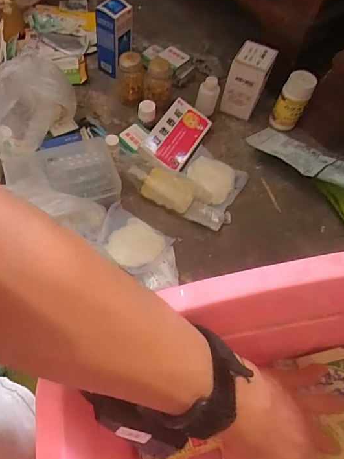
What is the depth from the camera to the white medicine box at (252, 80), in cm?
67.0
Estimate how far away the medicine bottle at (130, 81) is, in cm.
69.6
